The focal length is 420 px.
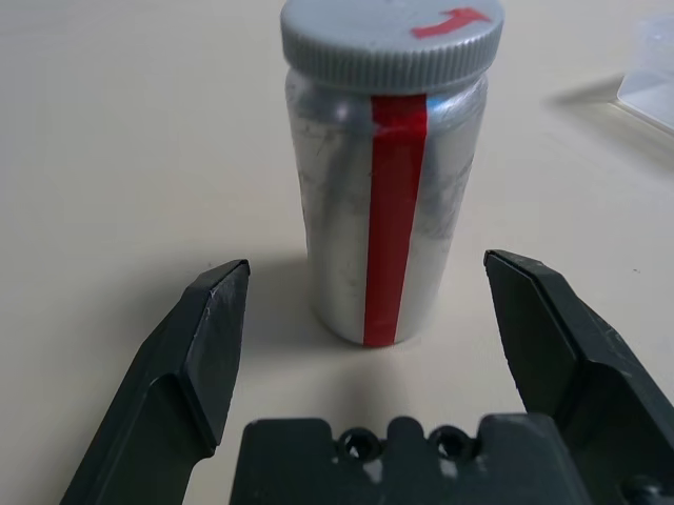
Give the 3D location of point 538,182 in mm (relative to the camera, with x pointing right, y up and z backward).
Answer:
(110, 39, -226)

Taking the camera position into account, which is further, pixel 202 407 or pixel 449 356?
pixel 449 356

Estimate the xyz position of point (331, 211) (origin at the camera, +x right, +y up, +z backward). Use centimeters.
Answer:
(-0.2, 1.1, -11.0)

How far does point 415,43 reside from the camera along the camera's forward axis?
0.252 feet

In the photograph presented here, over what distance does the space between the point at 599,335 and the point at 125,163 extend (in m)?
0.25

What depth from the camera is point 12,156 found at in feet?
0.82

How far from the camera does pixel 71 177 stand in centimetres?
23.6

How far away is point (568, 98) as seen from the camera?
0.28 meters

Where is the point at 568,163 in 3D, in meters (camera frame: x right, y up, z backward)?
(0.132, 0.052, -0.236)

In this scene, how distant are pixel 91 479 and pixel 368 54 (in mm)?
83

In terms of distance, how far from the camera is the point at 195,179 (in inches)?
9.18

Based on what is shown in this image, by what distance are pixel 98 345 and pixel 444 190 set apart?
0.14 m

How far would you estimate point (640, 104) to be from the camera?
26.4 cm

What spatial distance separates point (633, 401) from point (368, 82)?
0.07 meters

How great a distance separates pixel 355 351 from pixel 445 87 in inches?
4.22

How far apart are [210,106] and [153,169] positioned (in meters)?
0.07

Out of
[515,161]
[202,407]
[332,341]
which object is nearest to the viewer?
[202,407]

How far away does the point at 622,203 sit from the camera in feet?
0.70

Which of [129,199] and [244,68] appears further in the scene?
[244,68]

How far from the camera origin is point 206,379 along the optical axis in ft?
0.29

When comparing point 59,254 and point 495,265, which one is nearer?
point 495,265

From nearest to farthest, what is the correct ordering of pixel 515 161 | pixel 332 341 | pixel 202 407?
pixel 202 407 < pixel 332 341 < pixel 515 161

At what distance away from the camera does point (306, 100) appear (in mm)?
90
